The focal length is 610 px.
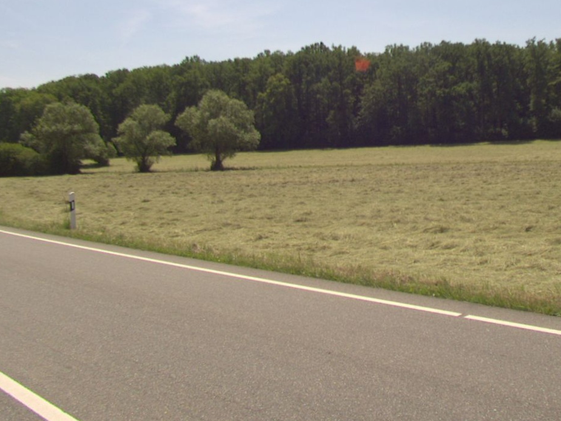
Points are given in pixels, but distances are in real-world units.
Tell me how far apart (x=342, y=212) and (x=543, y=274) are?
1781 cm

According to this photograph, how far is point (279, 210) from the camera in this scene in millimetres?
34776

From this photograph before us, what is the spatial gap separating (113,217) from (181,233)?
1228 cm

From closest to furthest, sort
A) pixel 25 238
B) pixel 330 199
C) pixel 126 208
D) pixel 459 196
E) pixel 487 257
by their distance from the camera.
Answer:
pixel 487 257 < pixel 25 238 < pixel 459 196 < pixel 330 199 < pixel 126 208

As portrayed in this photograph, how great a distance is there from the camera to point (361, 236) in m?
20.6

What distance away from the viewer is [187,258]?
11.5m

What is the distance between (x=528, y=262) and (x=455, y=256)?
2.49 meters

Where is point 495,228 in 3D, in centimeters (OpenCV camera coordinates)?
(726, 62, 1973)

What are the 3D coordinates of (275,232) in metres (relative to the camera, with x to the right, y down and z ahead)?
(-0.11, 0.81, 24.12)

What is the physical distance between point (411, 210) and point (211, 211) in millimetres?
14164

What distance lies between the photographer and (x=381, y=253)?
1724 cm

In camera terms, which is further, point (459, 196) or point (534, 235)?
point (459, 196)

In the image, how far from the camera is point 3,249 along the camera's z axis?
13.8 metres

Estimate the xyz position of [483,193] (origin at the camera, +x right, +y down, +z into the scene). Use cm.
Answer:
(1295, -101, 3719)

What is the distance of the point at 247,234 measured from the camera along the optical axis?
2418 centimetres

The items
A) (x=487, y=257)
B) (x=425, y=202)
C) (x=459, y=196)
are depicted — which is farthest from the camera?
(x=459, y=196)

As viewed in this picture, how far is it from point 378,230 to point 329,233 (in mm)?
1829

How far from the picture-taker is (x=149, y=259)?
1159 centimetres

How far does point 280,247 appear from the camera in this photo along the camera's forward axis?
19853 mm

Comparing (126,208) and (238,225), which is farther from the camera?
(126,208)

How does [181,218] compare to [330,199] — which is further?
[330,199]

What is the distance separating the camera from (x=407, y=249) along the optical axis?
17381mm

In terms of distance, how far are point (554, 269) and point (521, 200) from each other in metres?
17.9
